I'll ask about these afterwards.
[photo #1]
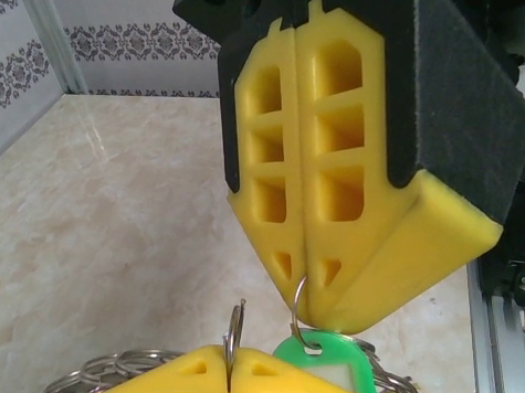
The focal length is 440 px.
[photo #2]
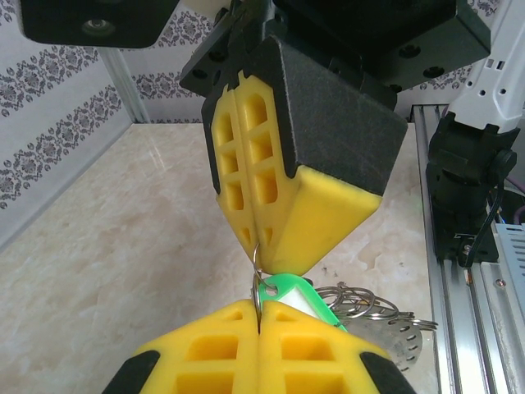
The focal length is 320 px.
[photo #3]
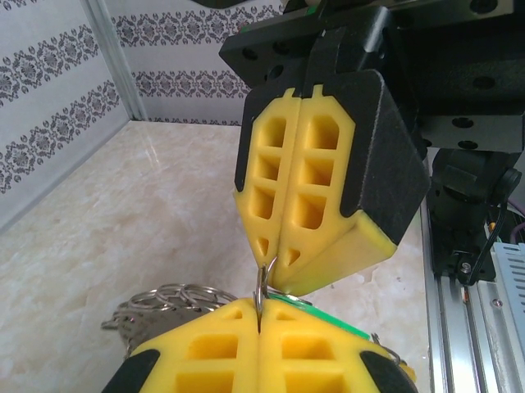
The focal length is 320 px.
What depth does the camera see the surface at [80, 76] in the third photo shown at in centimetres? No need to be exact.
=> 76 centimeters
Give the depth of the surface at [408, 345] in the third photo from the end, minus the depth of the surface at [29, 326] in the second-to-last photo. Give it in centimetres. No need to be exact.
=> -6 centimeters
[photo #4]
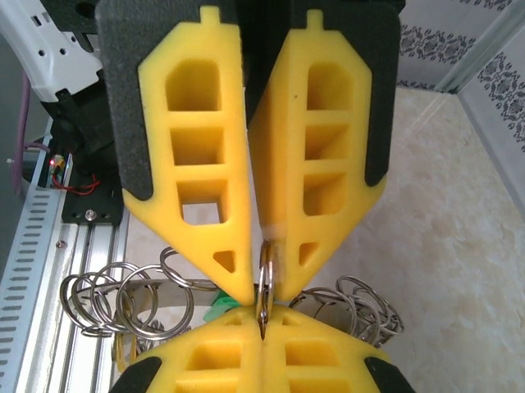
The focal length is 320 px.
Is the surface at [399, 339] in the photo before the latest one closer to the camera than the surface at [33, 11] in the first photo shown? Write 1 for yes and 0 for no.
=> 1
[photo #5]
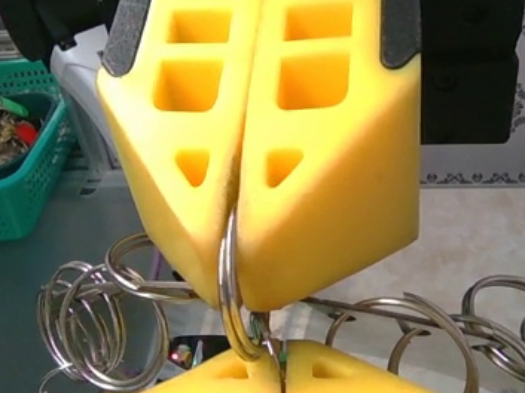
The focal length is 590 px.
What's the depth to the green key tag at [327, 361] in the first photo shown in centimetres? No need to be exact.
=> 9 centimeters
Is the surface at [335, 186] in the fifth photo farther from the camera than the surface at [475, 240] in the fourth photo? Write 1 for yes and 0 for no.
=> 0
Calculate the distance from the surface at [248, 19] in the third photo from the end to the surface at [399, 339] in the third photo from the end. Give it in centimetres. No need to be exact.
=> 65 centimeters
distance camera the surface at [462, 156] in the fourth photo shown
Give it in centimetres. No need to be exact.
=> 66 centimeters
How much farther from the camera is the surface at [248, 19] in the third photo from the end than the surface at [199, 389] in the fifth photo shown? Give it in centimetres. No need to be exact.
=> 60 centimeters
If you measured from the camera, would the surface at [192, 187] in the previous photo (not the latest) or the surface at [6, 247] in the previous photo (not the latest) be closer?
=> the surface at [192, 187] in the previous photo (not the latest)
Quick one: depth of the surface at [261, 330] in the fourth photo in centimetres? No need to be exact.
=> 8 centimeters
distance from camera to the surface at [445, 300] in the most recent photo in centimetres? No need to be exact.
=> 58 centimeters
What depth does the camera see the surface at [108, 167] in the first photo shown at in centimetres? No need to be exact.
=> 64 centimeters
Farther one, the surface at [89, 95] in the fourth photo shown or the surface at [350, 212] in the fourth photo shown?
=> the surface at [89, 95] in the fourth photo shown
